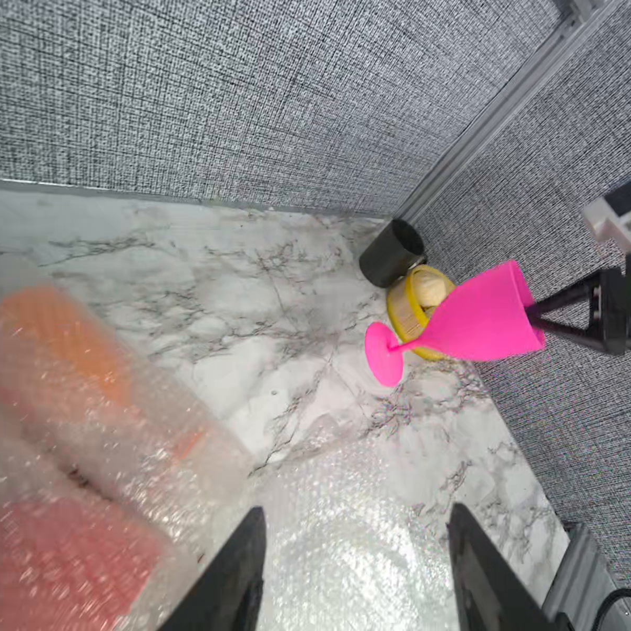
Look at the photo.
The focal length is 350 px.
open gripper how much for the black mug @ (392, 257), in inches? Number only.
3.1

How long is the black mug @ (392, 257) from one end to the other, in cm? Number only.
12.2

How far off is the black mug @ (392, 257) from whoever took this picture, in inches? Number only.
24.0

